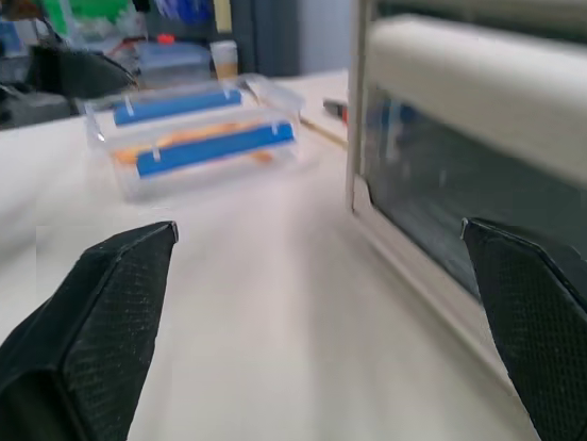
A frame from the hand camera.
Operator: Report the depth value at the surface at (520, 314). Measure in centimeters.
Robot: The depth is 7.6cm.
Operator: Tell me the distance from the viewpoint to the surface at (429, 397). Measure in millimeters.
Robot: It's roughly 215mm from the lens.
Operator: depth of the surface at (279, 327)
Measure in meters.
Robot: That's 0.262m.
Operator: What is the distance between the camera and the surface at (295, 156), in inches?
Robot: 18.6in or so.
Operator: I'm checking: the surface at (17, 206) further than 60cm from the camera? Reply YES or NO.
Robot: NO
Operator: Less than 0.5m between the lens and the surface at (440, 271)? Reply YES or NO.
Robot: YES
